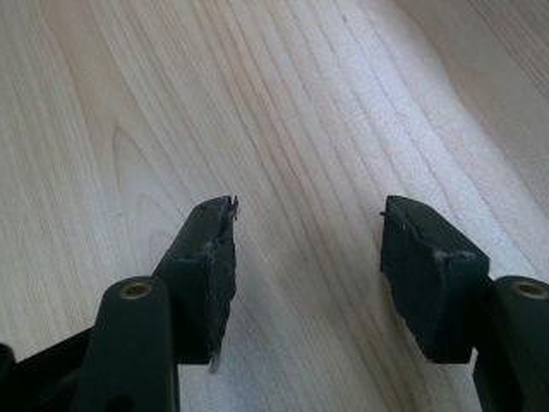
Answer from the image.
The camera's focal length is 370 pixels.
Could you estimate how far the spot at pixel [321, 323] is from the camera? Answer in centimeters. Just the number.
Answer:
11.4
How far from the camera would you say the wooden table seen at [45, 129] is? Answer in centimeters. Just the number.
Answer:
15.6
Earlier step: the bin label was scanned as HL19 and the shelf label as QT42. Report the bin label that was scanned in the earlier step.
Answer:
The bin label was scanned as HL19.
please estimate depth for the spot at pixel [465, 349]
Answer in centimeters. Just the number.
Answer:
7.2
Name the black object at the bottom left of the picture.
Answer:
A gripper finger
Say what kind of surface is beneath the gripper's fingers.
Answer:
A light wood-grain surface
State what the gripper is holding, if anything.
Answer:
Nothing
